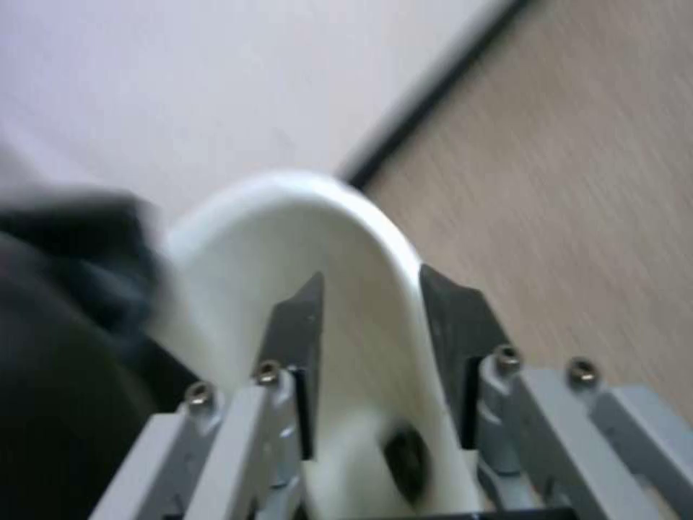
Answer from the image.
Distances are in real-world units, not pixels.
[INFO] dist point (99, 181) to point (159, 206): 6.8 cm.
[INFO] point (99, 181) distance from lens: 39.9 cm.
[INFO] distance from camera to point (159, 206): 45.1 cm.
